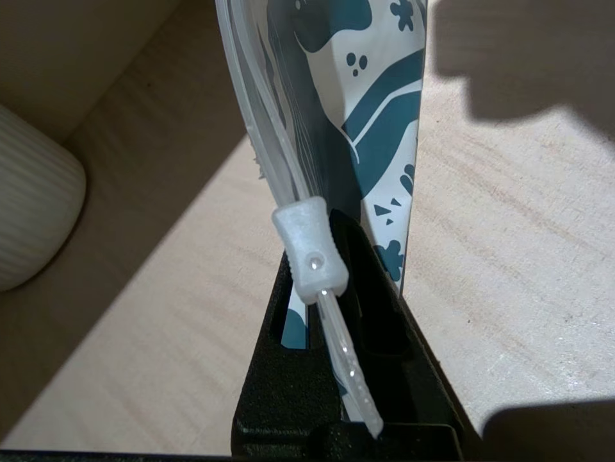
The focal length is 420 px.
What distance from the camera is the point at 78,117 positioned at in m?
0.273

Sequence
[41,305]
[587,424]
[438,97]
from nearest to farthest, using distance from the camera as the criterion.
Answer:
[587,424]
[438,97]
[41,305]

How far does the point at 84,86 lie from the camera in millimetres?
267

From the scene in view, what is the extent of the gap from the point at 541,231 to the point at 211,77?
0.588ft

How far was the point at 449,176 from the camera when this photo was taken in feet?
0.447

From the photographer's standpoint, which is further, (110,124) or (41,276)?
(110,124)

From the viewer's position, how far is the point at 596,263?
10.9cm

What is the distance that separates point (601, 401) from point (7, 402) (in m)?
0.227

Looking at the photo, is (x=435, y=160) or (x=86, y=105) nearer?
(x=435, y=160)

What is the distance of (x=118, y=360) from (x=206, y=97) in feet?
0.447

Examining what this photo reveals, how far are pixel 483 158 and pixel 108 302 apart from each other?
0.531 feet

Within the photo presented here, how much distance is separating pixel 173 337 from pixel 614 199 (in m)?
0.148

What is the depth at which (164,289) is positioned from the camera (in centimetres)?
17.0

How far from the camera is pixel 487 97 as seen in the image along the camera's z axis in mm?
143

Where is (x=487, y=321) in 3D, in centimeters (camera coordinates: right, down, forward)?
(4.9, 2.4, 11.4)

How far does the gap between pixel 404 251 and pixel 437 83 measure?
6.7 cm

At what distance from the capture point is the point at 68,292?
0.198 m

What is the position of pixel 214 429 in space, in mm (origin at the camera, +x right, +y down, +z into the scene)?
(-31, 65, 134)

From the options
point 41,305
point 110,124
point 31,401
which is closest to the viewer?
point 31,401

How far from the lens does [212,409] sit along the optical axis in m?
0.137

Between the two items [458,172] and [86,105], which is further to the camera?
[86,105]

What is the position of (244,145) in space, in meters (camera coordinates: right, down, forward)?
(-0.028, -0.038, 0.187)

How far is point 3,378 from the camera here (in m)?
0.192
